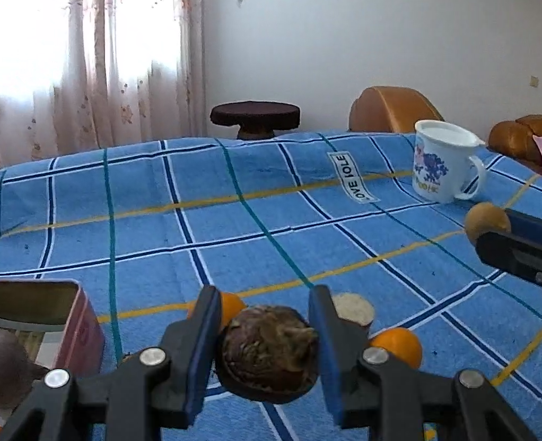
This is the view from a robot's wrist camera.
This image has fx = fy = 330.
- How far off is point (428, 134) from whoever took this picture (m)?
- 0.400 meters.
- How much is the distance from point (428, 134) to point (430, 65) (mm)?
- 2271 millimeters.
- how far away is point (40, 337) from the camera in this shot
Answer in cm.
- 18.2 centimeters.
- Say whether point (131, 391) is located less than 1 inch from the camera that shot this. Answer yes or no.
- No.
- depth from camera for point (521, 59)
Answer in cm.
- 189.2 centimeters.
